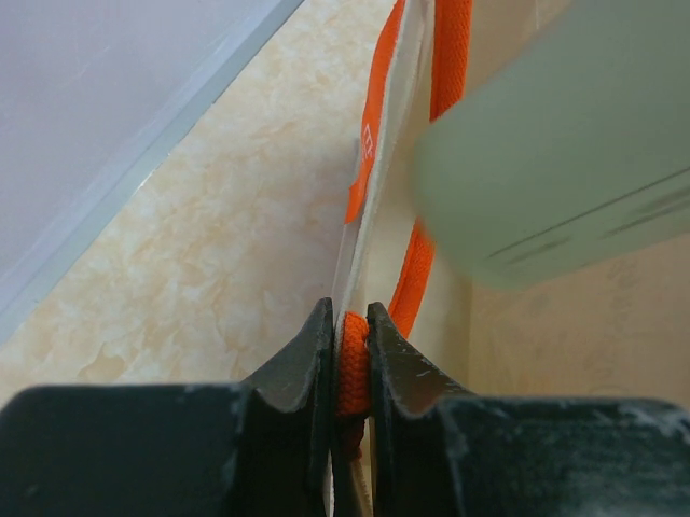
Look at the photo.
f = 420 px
(1) Guess how far the point at x=366, y=77 is from the lens. Use millimetres. Just the number.
Solution: 471
(2) the camera and the point at x=661, y=351 more than 400 millimeters apart? True or false?
Solution: false
(3) In this picture, how far from the camera is the point at x=226, y=96 in millimetres? Just the number.
Solution: 443
(4) Which lies at a shorter distance from the camera: the point at x=299, y=115 or the point at x=377, y=362?
Solution: point at x=377, y=362
